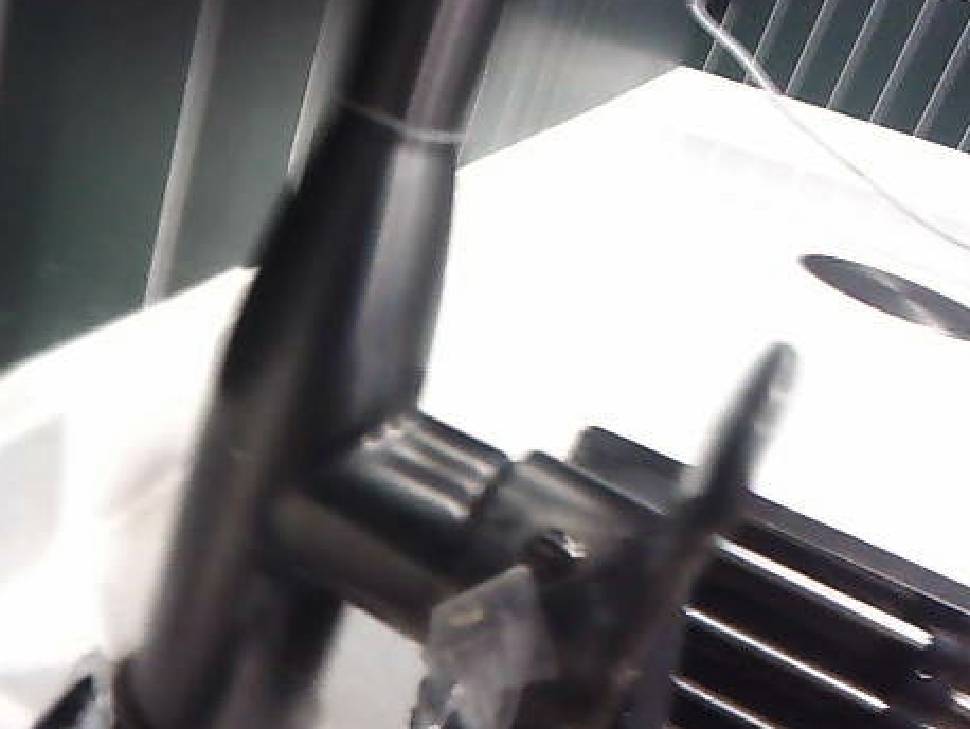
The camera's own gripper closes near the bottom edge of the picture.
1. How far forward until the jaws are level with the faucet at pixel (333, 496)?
0.066 m
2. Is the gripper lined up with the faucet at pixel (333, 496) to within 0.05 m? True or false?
true
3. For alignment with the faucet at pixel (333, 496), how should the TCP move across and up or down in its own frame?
0.006 m to the right; 0.026 m down
